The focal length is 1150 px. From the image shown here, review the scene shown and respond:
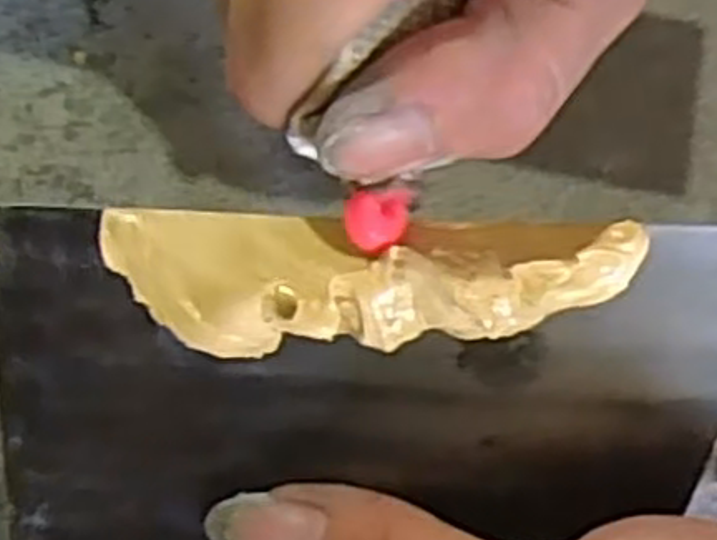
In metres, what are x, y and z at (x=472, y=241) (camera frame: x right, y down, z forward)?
(0.019, -0.005, 0.198)

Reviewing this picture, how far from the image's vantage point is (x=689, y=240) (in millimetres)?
198

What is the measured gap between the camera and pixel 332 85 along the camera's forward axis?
0.183 m

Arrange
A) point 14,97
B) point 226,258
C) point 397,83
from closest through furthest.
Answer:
point 397,83 < point 226,258 < point 14,97

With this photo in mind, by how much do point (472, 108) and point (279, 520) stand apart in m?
0.085

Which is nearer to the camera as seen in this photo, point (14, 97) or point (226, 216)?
point (226, 216)

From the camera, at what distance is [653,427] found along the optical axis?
0.678 ft

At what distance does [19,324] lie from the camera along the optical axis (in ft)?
0.716

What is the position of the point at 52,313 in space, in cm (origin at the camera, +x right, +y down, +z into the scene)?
(-5.9, 0.8, 21.7)

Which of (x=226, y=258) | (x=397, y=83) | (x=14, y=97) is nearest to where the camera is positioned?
(x=397, y=83)

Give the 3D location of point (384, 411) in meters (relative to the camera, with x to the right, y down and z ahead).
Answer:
(0.005, 0.026, 0.213)

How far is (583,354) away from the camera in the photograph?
0.673 feet

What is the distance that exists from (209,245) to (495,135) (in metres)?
0.054

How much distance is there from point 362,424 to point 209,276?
0.041 m

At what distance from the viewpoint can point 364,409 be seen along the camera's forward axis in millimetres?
213

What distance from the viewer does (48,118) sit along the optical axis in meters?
0.518

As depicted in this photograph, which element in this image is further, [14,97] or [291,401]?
[14,97]

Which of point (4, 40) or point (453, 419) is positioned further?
point (4, 40)

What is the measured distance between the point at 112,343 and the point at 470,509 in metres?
0.075

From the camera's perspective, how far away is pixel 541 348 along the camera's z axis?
0.206m

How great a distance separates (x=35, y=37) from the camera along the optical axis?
20.96 inches

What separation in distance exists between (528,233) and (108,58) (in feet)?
1.226

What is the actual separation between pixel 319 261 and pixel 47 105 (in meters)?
0.354
